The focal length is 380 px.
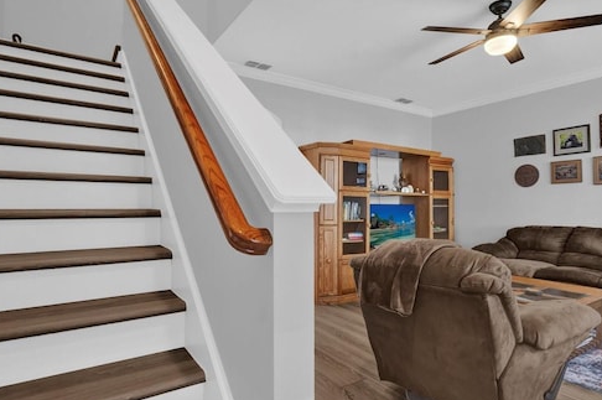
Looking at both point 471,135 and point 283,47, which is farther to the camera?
point 471,135

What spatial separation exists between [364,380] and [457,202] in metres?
4.60

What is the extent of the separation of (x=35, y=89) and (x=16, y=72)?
29 cm

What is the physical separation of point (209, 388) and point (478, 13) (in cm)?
370

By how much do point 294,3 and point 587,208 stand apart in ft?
14.7

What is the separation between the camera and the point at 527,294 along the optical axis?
9.98 ft

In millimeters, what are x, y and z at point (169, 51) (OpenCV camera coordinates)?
(-641, -722, 1840)

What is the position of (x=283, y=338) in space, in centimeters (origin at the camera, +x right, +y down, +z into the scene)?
(-5, 36, 98)

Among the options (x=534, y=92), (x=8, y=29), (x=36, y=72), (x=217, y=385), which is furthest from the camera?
(x=534, y=92)

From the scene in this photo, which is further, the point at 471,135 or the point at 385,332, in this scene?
the point at 471,135

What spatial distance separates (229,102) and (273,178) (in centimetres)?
39

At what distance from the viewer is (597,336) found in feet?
9.71

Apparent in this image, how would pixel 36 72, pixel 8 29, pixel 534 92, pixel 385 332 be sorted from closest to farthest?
1. pixel 385 332
2. pixel 36 72
3. pixel 8 29
4. pixel 534 92

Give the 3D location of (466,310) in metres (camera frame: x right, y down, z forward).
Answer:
(0.76, 0.51, 1.71)

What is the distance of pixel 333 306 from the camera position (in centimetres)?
445

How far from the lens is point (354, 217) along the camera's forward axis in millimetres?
4950

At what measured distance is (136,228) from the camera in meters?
1.82

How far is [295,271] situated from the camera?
0.99 m

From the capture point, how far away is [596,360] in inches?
109

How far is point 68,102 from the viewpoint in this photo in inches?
95.6

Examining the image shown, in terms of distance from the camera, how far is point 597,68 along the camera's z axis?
4714 mm

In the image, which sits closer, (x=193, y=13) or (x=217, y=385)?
(x=217, y=385)

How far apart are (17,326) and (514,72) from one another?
5610mm
